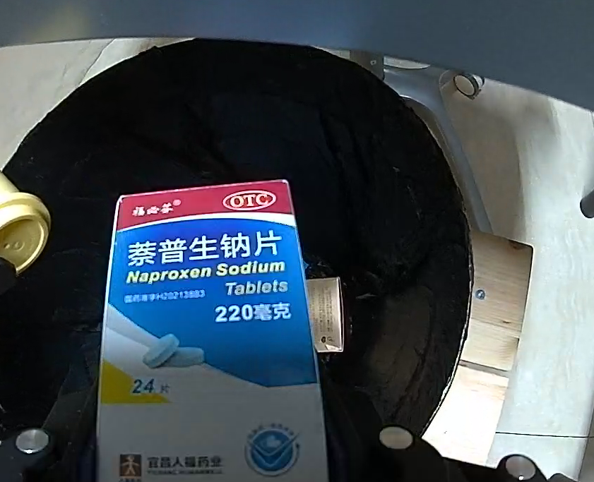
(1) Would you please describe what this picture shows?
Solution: A blue, red and white medicine box is close to the camera above a round black surface, with a smaller box behind it, a yellow object at the left and a pale floor around.
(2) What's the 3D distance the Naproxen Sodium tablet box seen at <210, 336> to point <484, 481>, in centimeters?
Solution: 6.1 cm
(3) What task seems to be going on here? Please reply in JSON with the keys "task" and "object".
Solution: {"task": "holding or handling a box with a gripper", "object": "medicine box"}
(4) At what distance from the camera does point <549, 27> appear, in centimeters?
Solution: 4.5 cm
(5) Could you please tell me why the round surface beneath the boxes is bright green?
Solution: The round surface is actually black, not green.
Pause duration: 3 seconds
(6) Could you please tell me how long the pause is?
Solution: 3 seconds
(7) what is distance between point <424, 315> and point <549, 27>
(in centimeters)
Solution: 12.6 cm
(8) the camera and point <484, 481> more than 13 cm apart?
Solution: no
